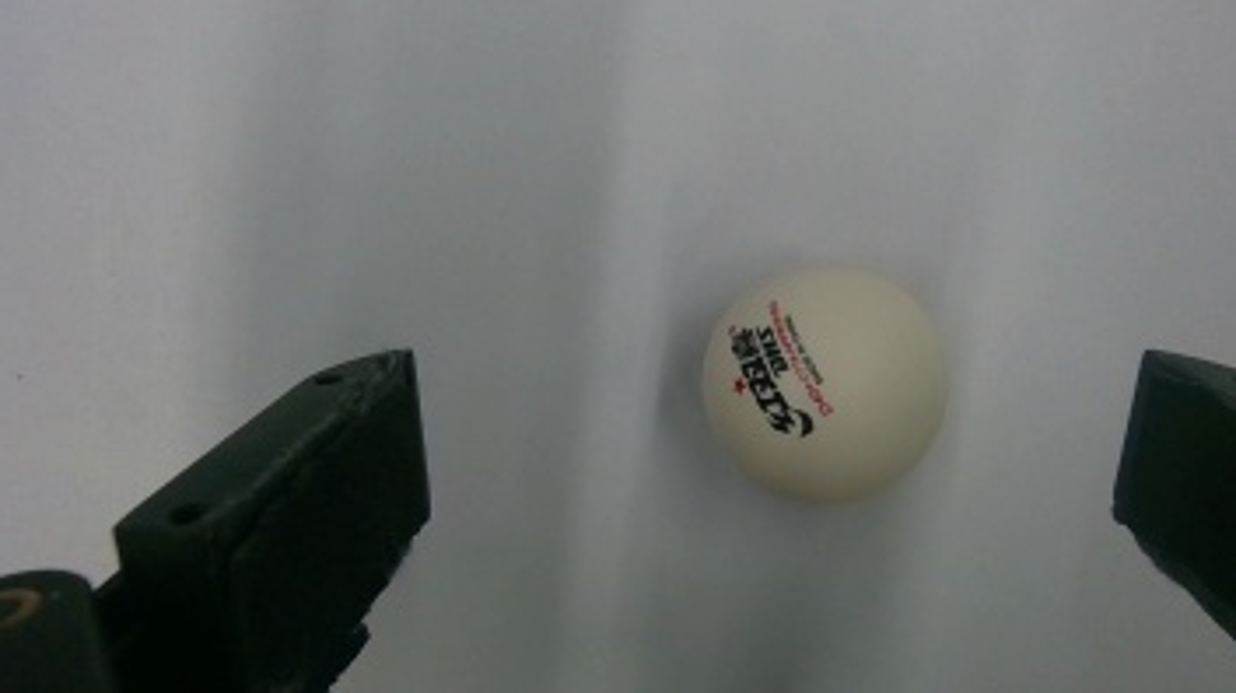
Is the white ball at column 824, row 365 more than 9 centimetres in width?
No
